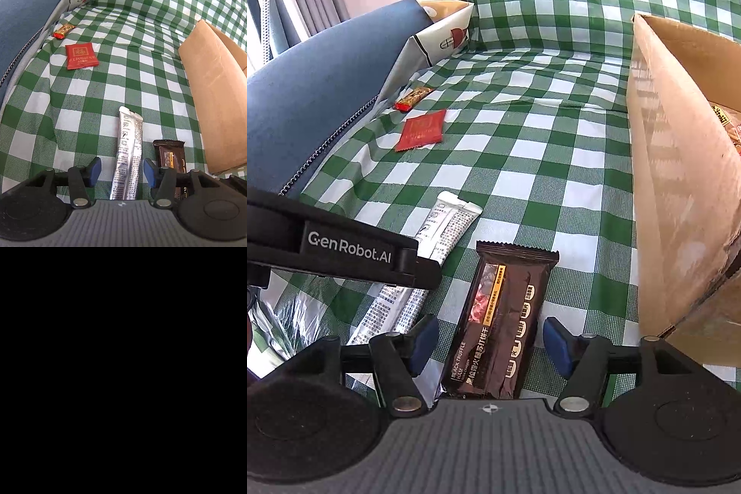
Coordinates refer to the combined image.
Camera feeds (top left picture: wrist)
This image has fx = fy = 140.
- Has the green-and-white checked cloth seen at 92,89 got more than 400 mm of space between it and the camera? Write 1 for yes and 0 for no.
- 0
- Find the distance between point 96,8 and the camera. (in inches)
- Point 96,8 lies at roughly 14.3 in from the camera.
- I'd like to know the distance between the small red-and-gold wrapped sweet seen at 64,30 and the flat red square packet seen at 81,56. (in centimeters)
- The estimated distance from the flat red square packet seen at 81,56 to the small red-and-gold wrapped sweet seen at 64,30 is 11.6 cm.
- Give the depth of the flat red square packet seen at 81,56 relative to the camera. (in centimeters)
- From where the picture was taken, the flat red square packet seen at 81,56 is about 23.5 cm away.
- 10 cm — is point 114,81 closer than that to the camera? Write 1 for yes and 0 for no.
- 0
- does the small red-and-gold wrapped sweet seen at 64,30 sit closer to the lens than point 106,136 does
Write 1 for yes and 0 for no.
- 0
